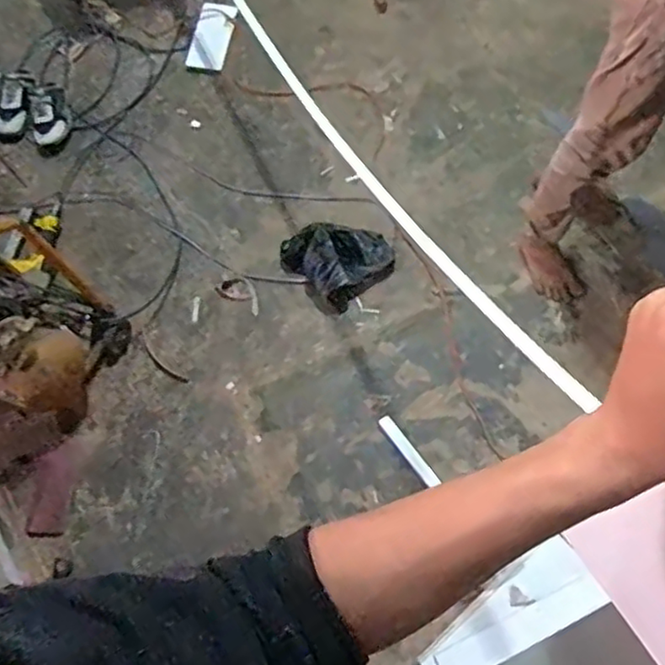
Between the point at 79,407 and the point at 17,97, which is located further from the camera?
the point at 17,97

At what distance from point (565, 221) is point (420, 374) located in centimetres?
51.3

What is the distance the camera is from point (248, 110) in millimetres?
2105

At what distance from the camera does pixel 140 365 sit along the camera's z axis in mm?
1693

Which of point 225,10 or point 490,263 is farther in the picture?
point 225,10

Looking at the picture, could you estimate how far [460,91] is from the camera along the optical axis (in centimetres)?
215.5

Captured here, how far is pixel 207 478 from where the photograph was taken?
5.087 ft

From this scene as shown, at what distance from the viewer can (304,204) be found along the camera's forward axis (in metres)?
1.966

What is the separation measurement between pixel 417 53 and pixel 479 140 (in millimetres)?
424

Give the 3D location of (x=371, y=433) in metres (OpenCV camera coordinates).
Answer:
(0.094, 0.243, 1.553)

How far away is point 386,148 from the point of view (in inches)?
76.17

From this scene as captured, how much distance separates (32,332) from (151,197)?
2.360 ft

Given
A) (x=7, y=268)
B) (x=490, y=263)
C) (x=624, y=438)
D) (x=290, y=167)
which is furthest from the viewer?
(x=290, y=167)

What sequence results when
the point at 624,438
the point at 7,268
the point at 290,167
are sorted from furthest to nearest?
1. the point at 290,167
2. the point at 7,268
3. the point at 624,438

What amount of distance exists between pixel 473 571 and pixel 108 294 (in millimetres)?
1568

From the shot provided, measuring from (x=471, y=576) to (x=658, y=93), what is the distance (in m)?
1.182

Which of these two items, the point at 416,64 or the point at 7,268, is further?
the point at 416,64

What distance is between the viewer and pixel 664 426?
0.996 feet

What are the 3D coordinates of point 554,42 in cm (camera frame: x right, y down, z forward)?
(74.9, -97.9, 219.3)

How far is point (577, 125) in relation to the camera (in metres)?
1.332

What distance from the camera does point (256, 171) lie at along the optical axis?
2.050m

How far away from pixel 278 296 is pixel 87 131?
909 mm

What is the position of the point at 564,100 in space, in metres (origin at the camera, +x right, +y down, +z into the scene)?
(0.813, -0.813, 2.277)
